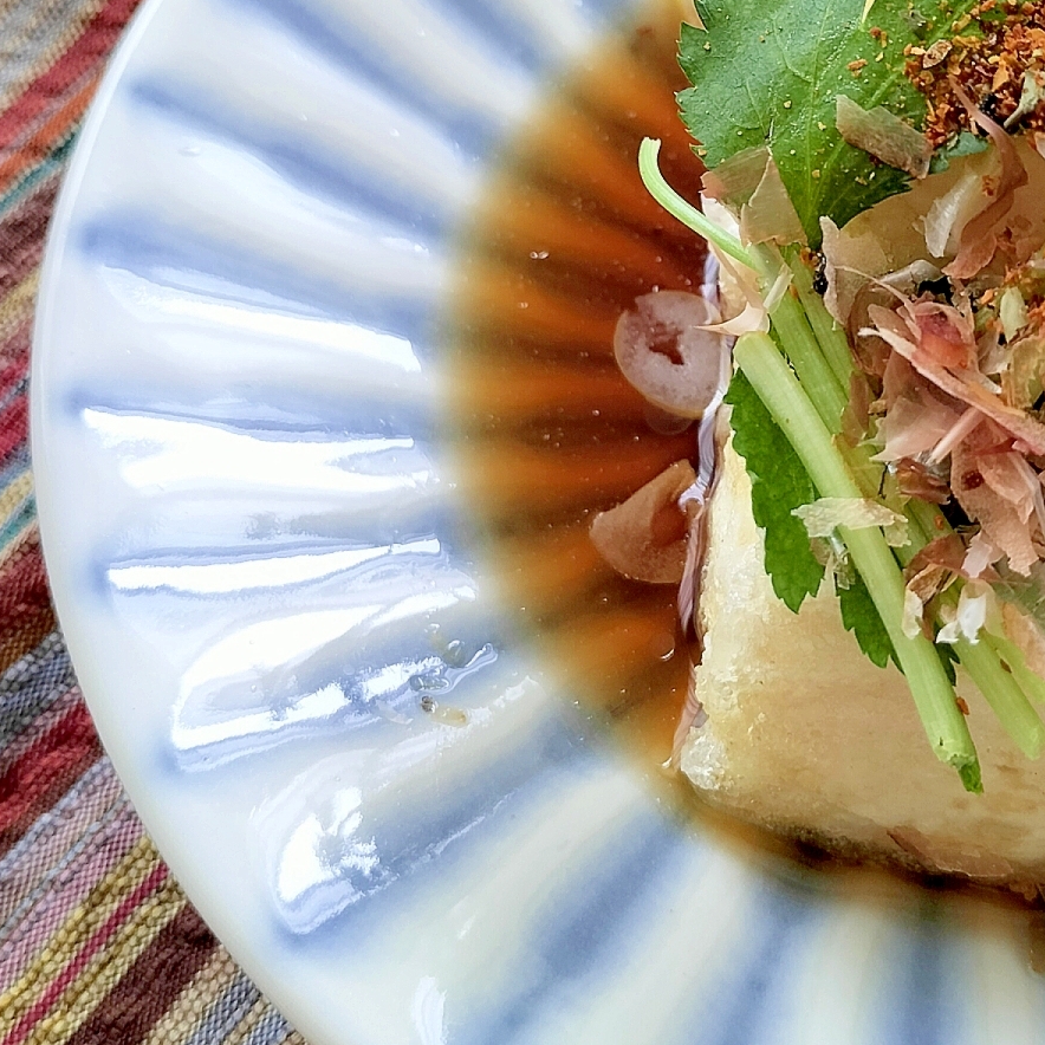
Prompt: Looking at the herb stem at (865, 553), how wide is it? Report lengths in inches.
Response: 0.1 in

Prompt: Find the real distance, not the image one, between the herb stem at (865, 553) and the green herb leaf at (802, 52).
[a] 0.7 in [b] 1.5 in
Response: b

